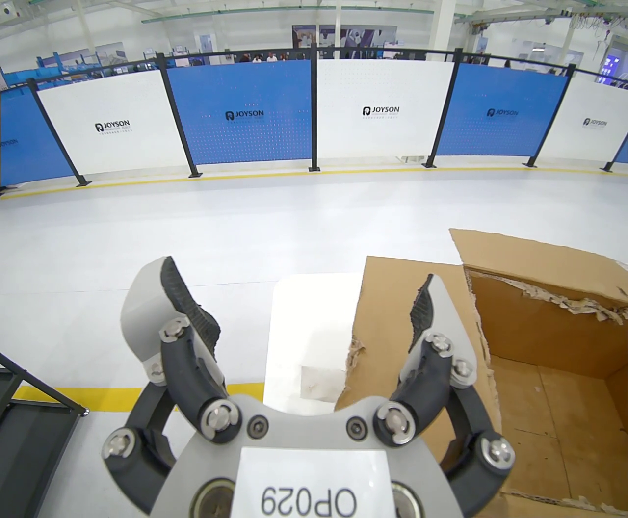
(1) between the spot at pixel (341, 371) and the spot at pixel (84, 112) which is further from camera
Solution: spot at pixel (84, 112)
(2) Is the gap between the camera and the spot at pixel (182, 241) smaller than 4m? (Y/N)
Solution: Y
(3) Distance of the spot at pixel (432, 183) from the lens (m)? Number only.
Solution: 2.50
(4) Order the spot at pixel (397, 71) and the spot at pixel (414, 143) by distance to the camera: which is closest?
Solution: spot at pixel (397, 71)
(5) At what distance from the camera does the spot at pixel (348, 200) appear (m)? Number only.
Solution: 2.18
